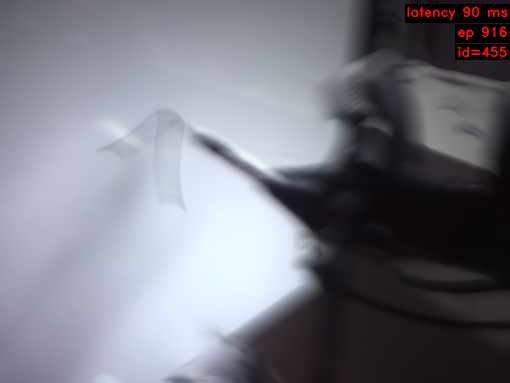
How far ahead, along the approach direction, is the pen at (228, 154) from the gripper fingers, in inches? about 9.3 inches
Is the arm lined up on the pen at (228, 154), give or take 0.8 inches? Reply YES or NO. NO
